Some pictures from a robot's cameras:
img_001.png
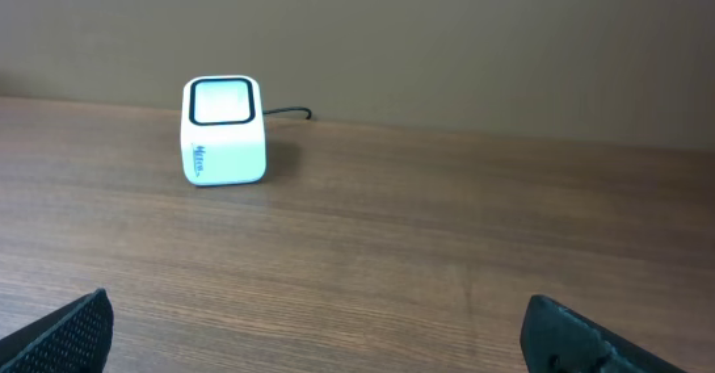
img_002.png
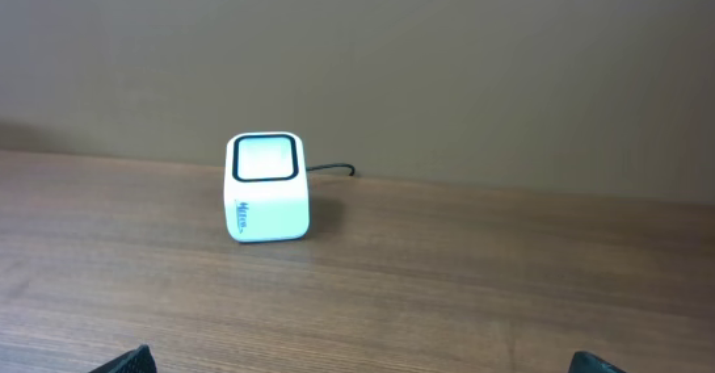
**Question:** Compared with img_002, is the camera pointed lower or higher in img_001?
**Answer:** lower

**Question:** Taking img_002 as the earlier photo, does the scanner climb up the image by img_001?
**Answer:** yes

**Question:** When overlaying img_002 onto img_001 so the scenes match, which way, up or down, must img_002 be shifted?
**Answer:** up

